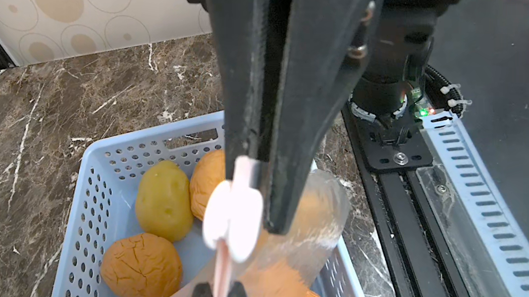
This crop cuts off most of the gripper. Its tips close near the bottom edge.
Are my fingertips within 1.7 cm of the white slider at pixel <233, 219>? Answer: No
